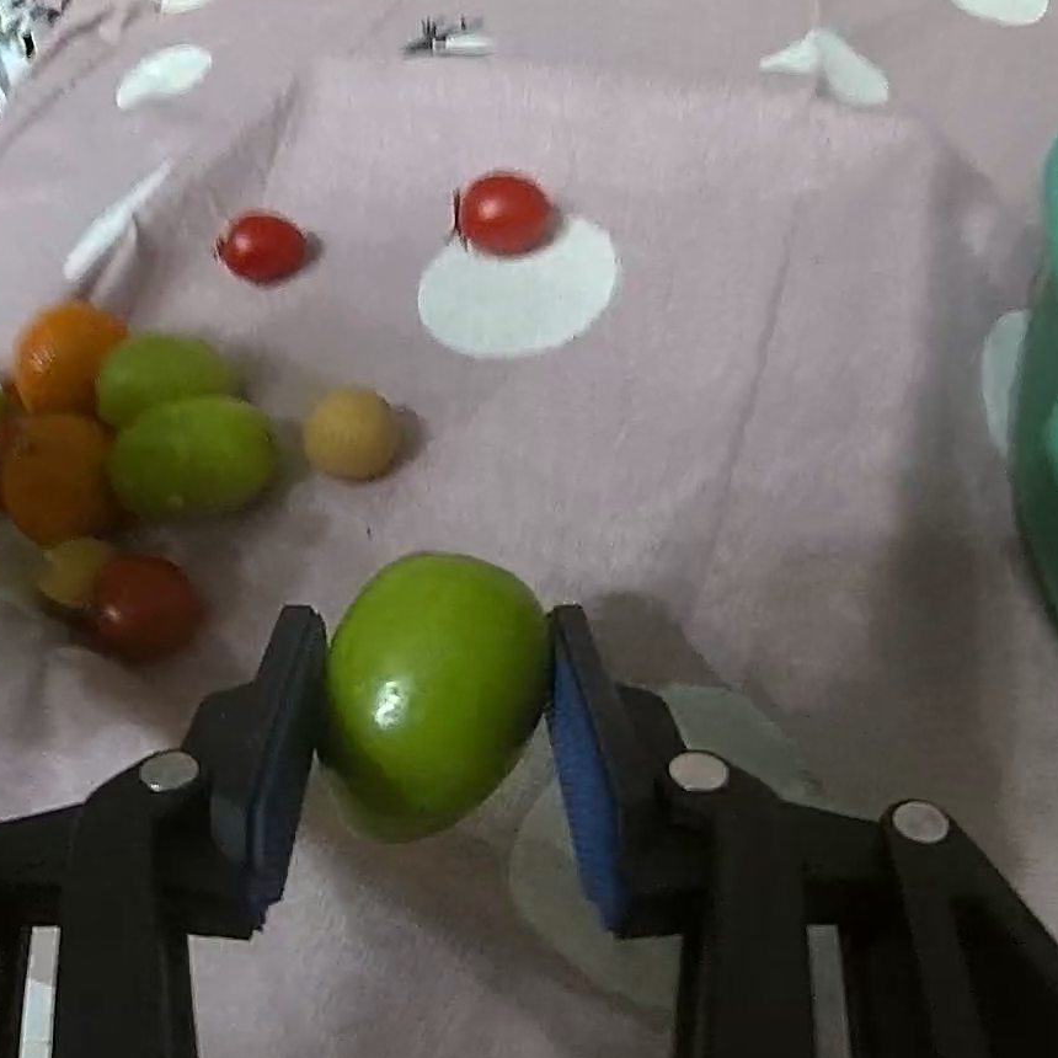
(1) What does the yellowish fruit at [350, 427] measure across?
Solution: 1.1 inches or so.
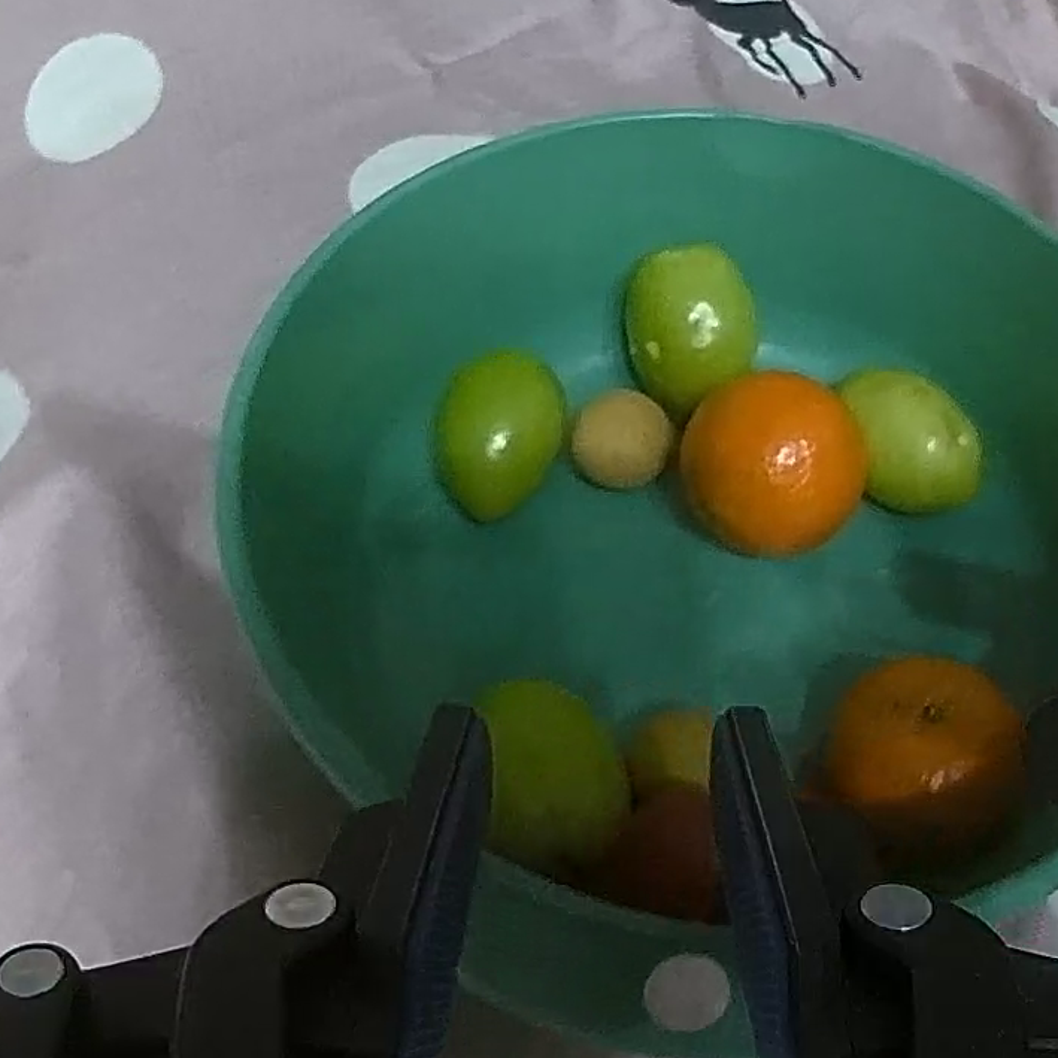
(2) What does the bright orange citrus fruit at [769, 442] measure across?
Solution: 1.8 inches or so.
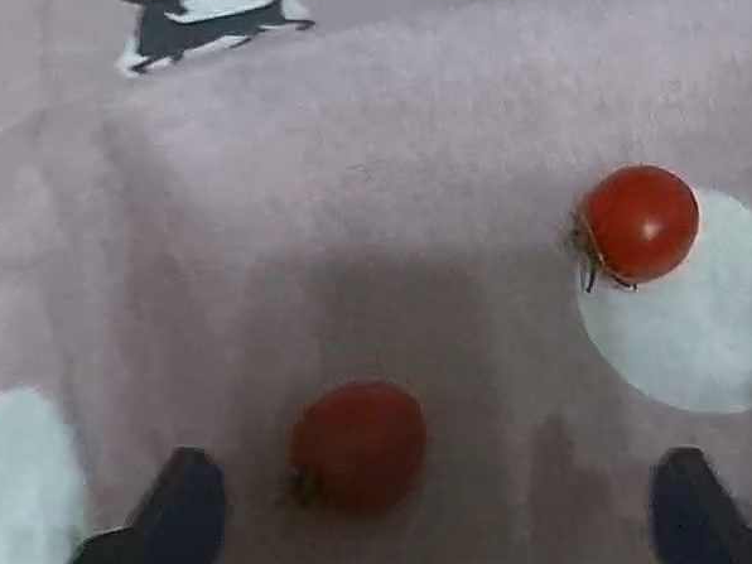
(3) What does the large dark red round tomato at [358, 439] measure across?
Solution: 1.1 inches or so.
